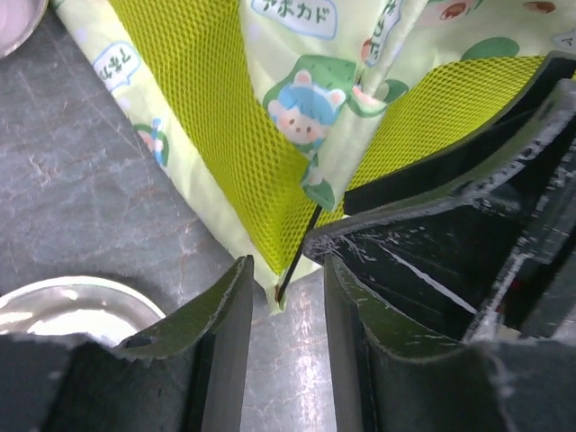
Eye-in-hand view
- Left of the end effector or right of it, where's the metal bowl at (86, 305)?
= left
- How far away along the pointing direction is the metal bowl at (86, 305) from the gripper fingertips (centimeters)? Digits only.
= 4.2
